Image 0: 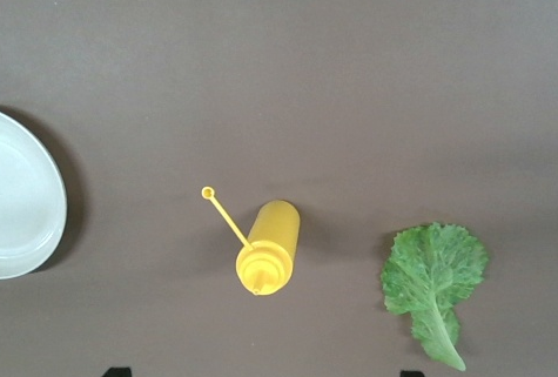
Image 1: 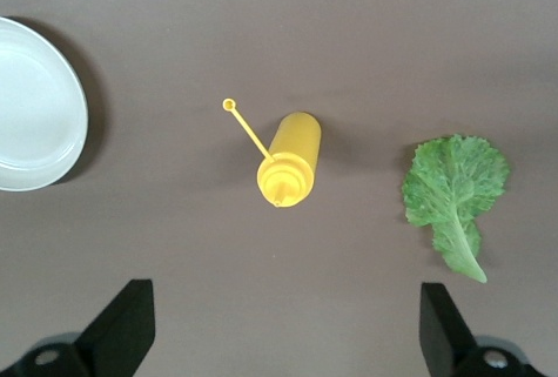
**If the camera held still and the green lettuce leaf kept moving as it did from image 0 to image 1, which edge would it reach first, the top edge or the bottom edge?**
The top edge

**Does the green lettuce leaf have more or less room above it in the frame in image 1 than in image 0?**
Less

